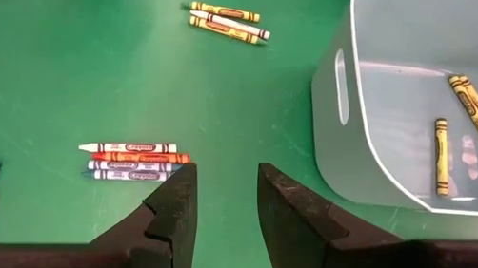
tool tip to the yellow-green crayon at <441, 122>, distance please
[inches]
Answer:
Approximately 12.5 inches.
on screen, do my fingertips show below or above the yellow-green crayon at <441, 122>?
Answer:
Below.
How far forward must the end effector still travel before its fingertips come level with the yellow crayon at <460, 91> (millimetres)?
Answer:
Approximately 230 millimetres.
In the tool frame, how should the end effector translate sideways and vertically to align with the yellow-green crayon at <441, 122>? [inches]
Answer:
9.3 inches right, then 2.0 inches down.
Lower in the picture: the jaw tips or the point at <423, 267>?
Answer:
The point at <423, 267>.
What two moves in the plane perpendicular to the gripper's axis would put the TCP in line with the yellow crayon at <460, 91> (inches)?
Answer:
10.5 inches right, then 1.0 inches down.
